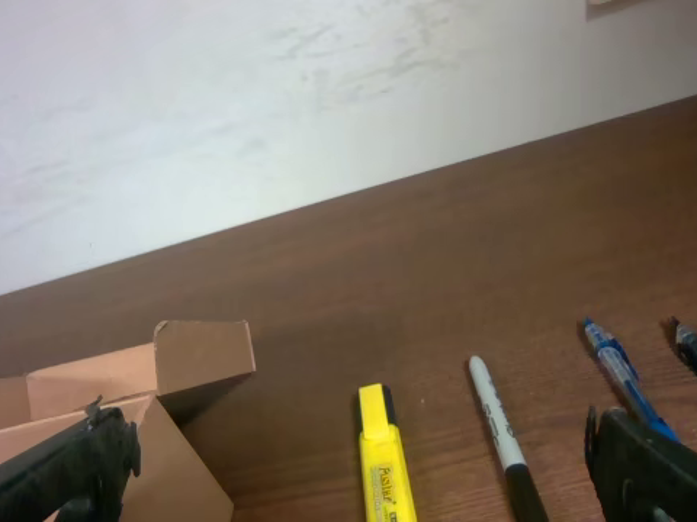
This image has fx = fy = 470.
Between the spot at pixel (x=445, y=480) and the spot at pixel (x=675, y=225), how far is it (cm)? ~29.5 cm
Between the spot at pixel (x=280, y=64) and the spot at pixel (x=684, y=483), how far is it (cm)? ~55.7 cm
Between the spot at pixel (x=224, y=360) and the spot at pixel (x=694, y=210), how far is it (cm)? ~40.6 cm
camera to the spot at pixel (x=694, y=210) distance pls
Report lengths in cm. About 39.3 cm.
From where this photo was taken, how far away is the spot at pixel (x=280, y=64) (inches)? Depth: 21.4 in.
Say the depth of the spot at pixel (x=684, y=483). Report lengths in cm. 6.6 cm, roughly.
